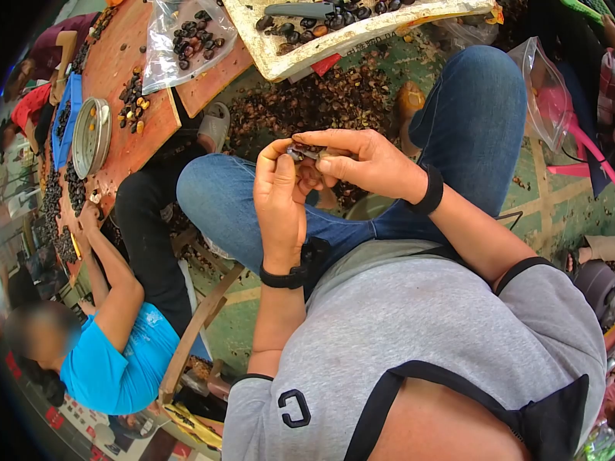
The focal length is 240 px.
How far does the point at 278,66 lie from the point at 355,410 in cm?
43.1

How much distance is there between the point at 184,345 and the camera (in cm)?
55.2

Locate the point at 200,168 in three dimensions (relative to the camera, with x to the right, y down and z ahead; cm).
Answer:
(-18.1, -10.3, 35.8)

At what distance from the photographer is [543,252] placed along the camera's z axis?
0.612 metres

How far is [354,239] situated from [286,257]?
0.160m

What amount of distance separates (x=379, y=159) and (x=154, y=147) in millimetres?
462

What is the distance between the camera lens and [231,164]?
1.261 ft

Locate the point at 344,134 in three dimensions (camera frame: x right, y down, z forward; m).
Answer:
(0.036, -0.101, 0.232)

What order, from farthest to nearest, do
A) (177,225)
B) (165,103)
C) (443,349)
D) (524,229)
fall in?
(177,225)
(524,229)
(165,103)
(443,349)

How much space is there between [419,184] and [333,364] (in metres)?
0.202

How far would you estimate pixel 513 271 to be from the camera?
0.215 m

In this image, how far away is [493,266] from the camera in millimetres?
239

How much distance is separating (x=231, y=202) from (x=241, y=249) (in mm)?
80

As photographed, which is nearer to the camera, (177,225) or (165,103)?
(165,103)

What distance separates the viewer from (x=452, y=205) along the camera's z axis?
23.3 cm

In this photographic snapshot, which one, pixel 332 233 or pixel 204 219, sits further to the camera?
pixel 332 233

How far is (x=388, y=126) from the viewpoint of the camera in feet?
2.111

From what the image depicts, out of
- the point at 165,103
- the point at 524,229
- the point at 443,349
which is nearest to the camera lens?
the point at 443,349

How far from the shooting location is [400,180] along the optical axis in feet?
0.740

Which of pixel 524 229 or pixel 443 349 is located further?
pixel 524 229

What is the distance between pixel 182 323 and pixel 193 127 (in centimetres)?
66.0

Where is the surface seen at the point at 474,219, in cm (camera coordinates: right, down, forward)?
(20.0, -1.4, 23.3)

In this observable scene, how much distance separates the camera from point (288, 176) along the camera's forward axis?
25.3 centimetres
